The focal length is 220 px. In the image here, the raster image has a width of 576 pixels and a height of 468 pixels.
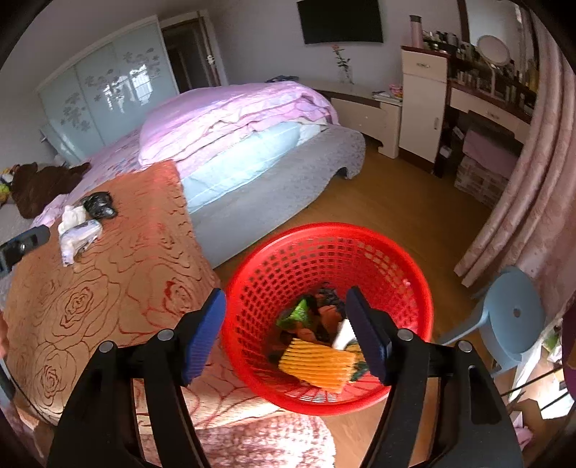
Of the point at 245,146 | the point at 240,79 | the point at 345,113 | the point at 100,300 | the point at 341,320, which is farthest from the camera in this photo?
the point at 240,79

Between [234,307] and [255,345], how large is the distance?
5.5cm

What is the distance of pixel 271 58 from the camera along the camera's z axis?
85.85 inches

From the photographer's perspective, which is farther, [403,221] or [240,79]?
[240,79]

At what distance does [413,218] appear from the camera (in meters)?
0.952

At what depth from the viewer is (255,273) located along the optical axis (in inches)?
9.93

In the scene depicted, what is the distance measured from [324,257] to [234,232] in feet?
2.167

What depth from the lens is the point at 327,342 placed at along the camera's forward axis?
0.252m

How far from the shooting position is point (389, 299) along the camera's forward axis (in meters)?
0.245

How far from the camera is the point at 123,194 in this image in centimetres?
32.8

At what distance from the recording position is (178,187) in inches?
14.48

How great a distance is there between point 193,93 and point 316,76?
1.273 m

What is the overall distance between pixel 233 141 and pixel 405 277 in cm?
79.4

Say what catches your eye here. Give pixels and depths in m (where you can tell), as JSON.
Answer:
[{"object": "dressing table", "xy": [493, 111]}, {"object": "pink quilt", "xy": [234, 119], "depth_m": 0.762}, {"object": "red mesh basket", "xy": [396, 252]}, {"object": "white cabinet", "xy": [425, 104], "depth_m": 0.908}, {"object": "blue plastic stool", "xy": [511, 320]}, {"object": "orange foam net", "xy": [317, 364]}]

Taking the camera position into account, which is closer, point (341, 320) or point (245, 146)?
point (341, 320)

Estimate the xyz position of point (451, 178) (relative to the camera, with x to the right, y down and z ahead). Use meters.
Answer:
(1.075, -0.386, 1.111)

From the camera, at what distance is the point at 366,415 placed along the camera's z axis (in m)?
0.472

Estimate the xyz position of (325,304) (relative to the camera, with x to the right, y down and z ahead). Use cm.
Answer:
(5.5, 9.4, 29.7)
